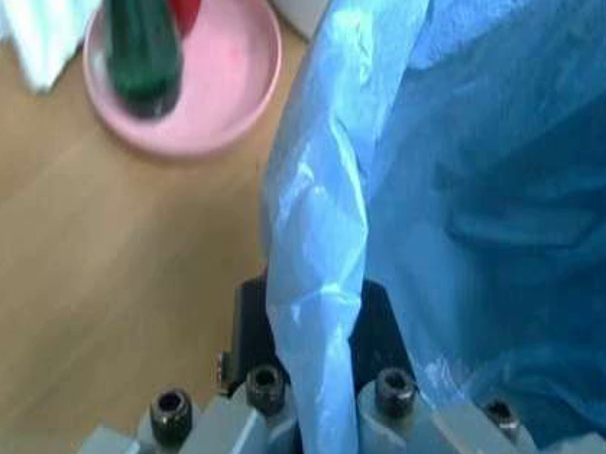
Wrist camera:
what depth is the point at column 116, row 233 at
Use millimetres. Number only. 456
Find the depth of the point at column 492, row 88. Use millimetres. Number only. 196
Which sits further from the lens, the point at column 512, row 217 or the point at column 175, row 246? point at column 175, row 246
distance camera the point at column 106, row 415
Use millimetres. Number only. 389
